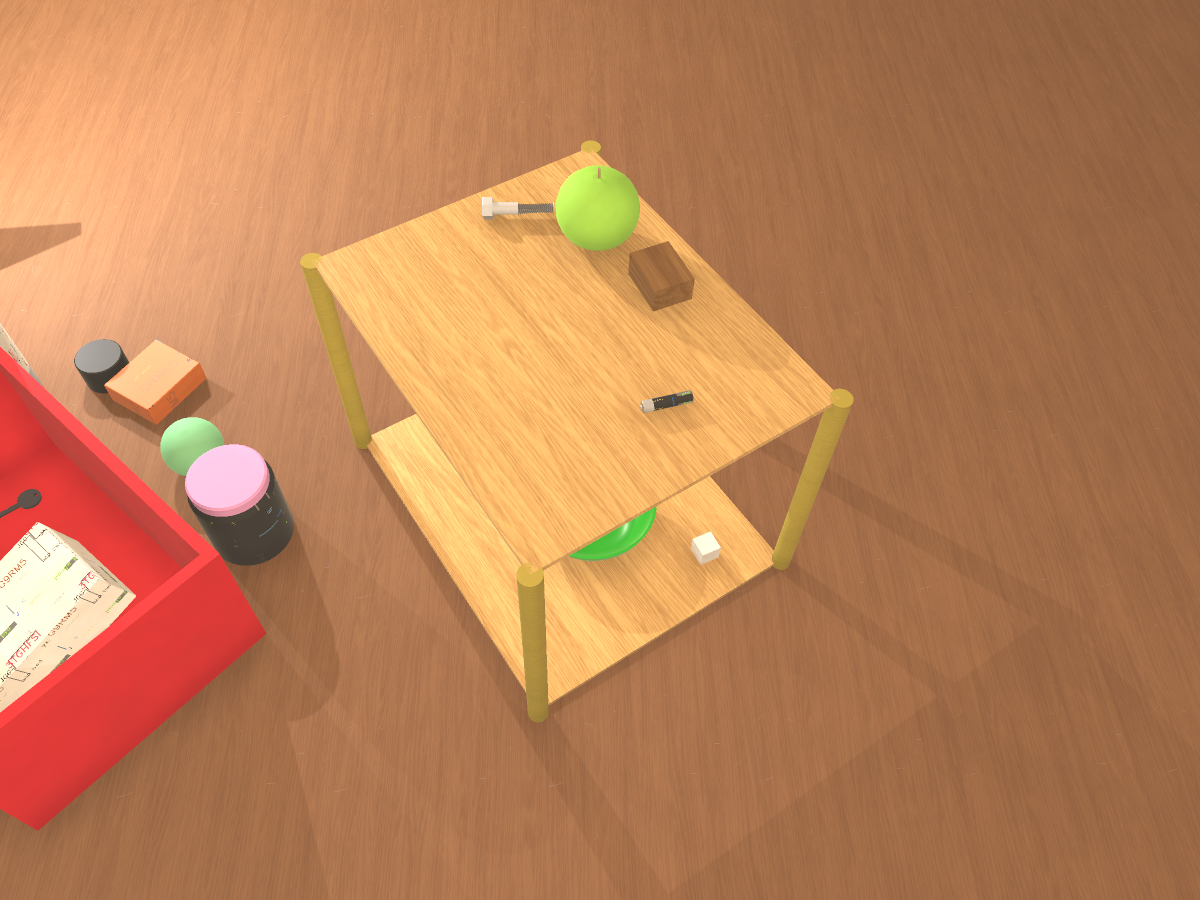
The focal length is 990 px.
Question: How far is the cylinder at (100, 363) from where the picture was taken? (in centimetres)
Answer: 116.9 cm, roughly.

Question: Estimate depth: the battery at (666, 401). (in centimetres)
Answer: Roughly 83.0 cm.

Question: How far does the camera sit from the jar at (239, 504)? (in centimetres)
Answer: Looks like 97.9 cm.

